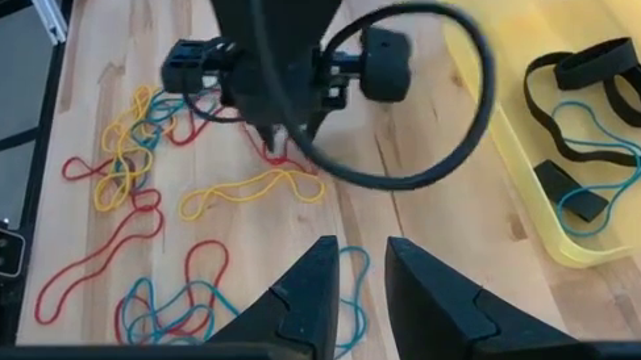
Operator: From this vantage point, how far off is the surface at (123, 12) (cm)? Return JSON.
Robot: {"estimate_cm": 57.2}
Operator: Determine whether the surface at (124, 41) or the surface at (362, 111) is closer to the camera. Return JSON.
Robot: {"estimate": "surface at (362, 111)"}
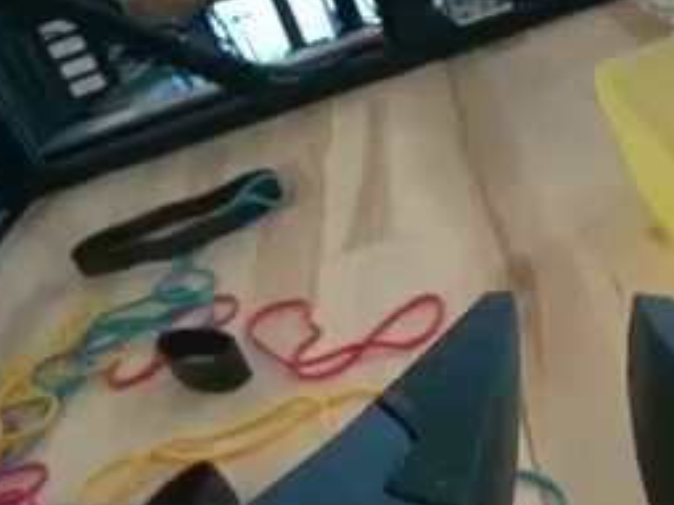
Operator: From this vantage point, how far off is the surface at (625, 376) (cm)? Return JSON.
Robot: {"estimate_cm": 31.9}
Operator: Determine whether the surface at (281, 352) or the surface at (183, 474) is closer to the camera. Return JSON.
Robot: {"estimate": "surface at (183, 474)"}
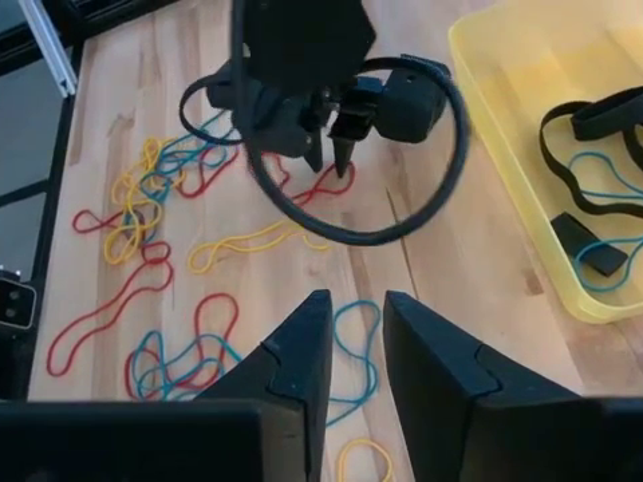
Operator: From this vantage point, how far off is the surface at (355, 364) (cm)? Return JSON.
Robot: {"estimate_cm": 32.5}
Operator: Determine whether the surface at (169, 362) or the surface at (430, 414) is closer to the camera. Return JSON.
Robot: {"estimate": "surface at (430, 414)"}
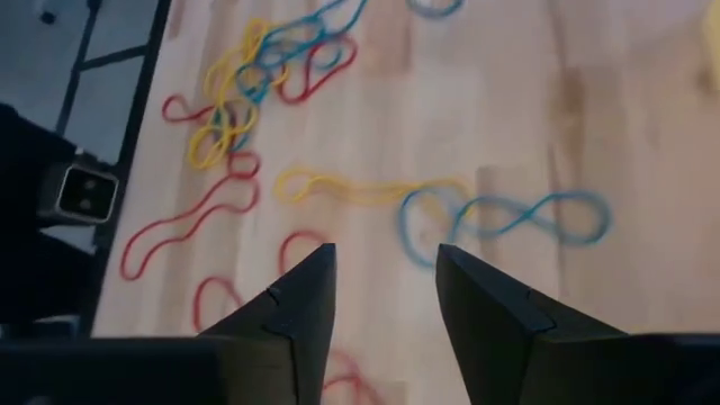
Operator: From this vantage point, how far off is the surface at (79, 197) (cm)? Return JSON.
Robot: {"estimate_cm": 30.6}
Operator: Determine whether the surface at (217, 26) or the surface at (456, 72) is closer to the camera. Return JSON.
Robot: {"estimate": "surface at (456, 72)"}
